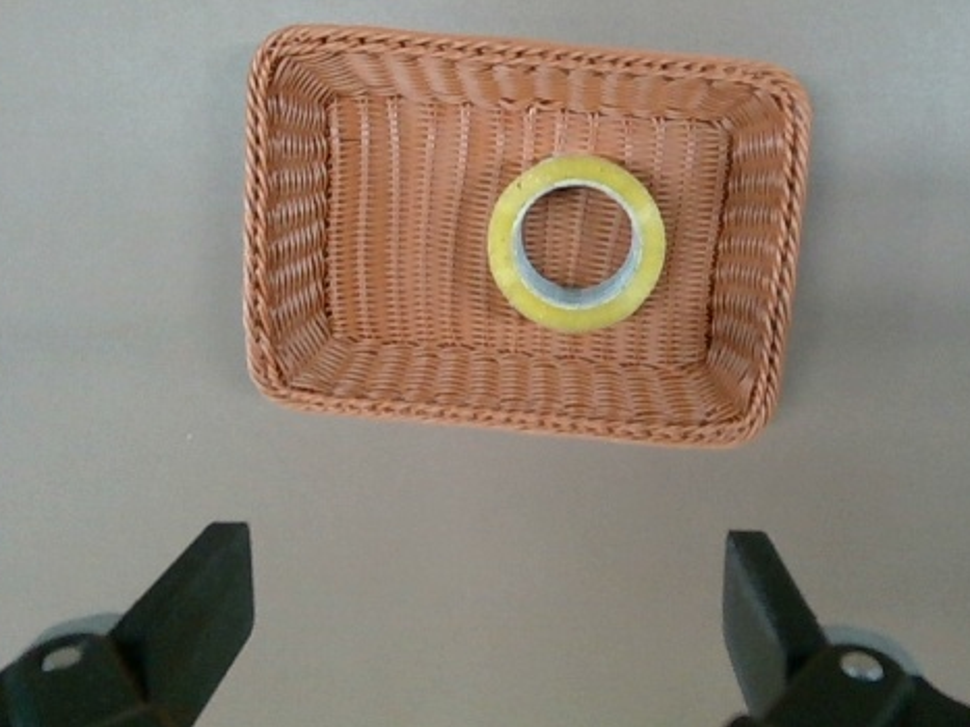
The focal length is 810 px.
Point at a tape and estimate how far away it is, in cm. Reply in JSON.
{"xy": [563, 308], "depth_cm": 51.7}
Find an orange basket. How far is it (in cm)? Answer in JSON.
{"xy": [389, 138], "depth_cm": 55.0}
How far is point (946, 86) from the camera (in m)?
0.54
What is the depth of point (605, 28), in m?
0.54
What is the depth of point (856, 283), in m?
0.56
